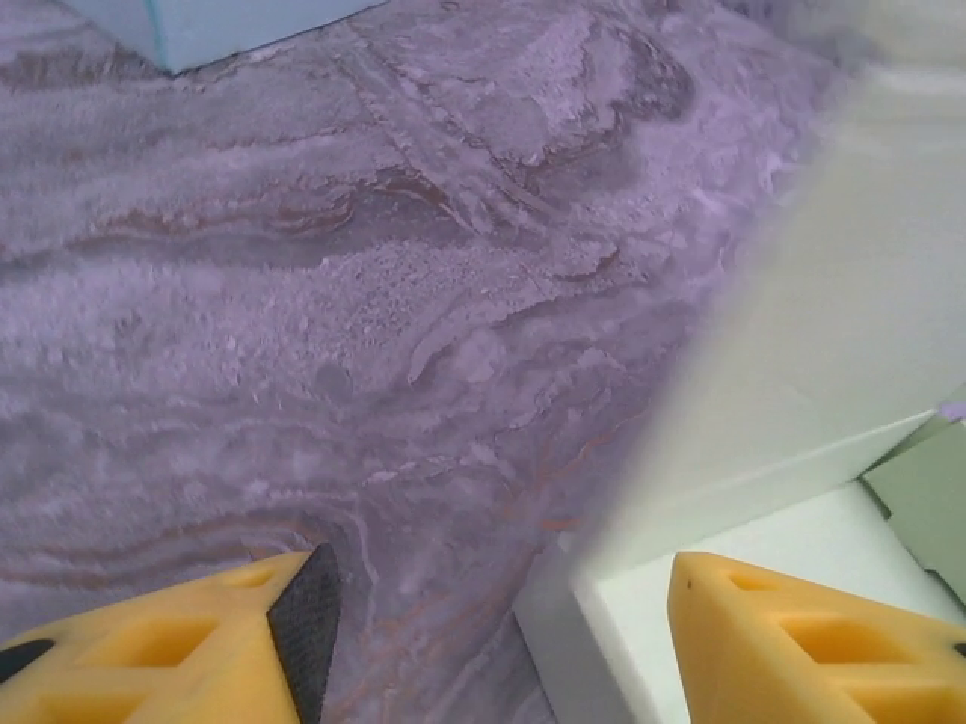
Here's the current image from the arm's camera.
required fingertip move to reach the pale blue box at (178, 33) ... left 131mm / up 90mm / forward 203mm
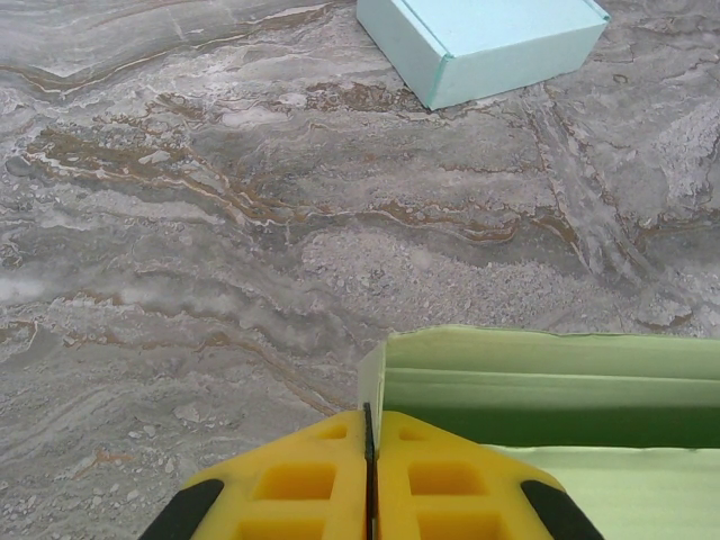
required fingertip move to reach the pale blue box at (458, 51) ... right 53mm / up 77mm / forward 232mm
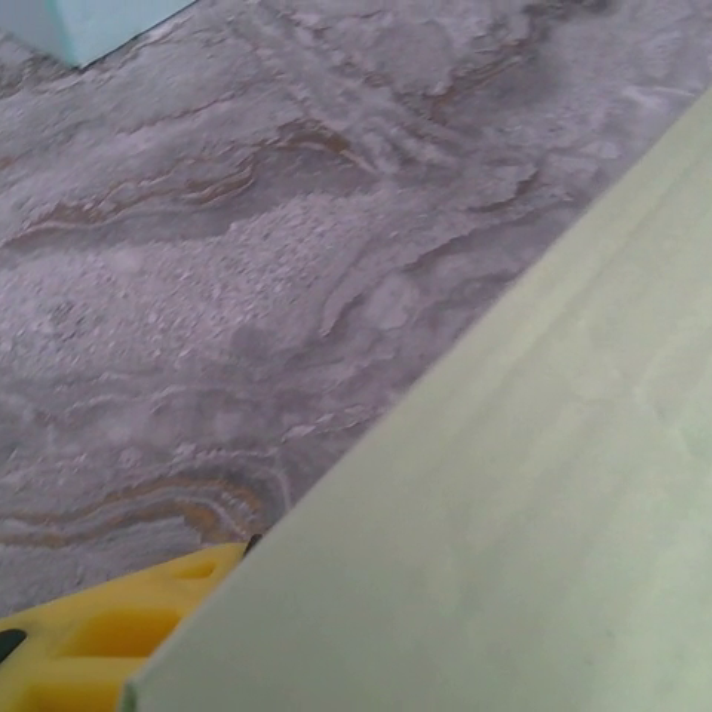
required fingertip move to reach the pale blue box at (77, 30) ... left 111mm / up 92mm / forward 213mm
